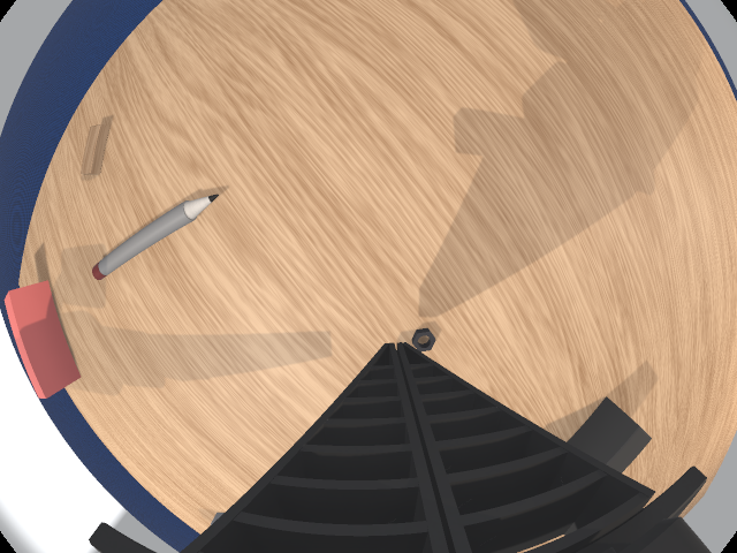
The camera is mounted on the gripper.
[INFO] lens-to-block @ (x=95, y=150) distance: 109 mm
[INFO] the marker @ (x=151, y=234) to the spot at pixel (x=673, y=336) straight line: 366 mm
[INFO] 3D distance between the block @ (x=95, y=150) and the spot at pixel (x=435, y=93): 216 mm
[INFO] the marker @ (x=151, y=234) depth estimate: 115 mm
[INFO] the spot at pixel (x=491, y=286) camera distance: 123 mm
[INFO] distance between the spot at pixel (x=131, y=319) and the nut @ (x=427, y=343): 187 mm
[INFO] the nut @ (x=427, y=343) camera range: 127 mm
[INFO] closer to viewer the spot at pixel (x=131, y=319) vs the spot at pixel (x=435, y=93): the spot at pixel (x=435, y=93)
